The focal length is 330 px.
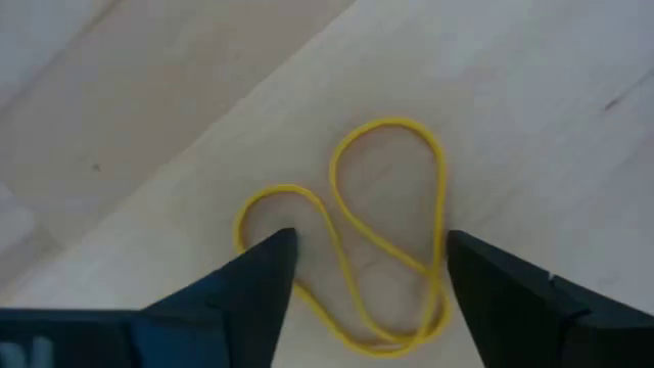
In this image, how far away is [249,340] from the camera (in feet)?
0.23

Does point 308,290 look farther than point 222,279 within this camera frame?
Yes

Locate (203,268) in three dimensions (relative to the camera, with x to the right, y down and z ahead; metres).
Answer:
(-0.042, 0.027, 0.110)

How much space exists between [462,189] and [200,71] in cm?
9.1

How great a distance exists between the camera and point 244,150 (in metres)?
0.10

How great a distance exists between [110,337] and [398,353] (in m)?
0.10

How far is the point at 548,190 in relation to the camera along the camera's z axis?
4.12 inches

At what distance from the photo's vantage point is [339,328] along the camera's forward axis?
0.11 meters

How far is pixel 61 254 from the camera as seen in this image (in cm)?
11.0

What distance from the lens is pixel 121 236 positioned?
109 millimetres

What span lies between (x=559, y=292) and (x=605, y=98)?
7.3 centimetres

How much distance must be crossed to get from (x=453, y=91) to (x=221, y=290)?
0.283ft

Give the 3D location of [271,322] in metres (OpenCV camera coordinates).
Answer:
(-0.015, 0.034, 0.083)

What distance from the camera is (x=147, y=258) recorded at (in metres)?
0.11

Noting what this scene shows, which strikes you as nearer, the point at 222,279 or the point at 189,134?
the point at 222,279

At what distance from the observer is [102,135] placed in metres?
0.11

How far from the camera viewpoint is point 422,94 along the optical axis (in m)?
0.10

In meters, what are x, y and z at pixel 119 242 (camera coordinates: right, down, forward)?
(-0.070, 0.018, 0.110)

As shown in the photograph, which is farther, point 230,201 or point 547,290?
point 230,201

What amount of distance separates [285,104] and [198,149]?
1.24 inches

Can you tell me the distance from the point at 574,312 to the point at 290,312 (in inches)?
3.15
